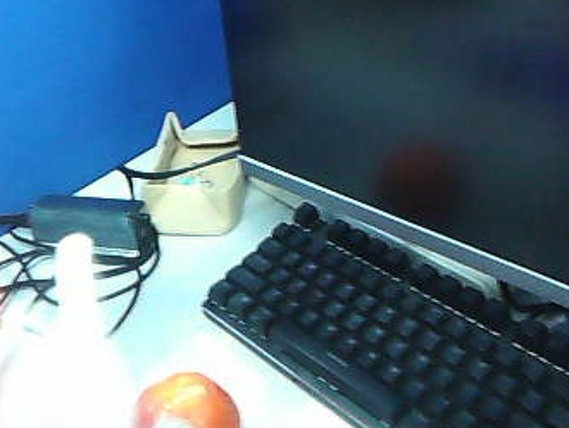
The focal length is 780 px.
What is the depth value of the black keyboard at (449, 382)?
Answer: About 55.7 cm.
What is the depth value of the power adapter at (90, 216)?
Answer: About 70.8 cm.
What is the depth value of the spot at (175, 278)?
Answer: About 70.8 cm.
